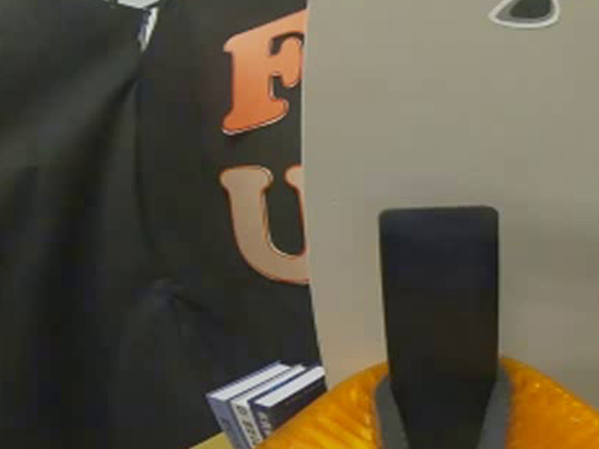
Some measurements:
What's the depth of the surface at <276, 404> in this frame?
approx. 0.622 meters
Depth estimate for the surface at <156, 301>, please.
approx. 1.213 meters
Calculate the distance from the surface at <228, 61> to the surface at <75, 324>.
approx. 0.828 meters
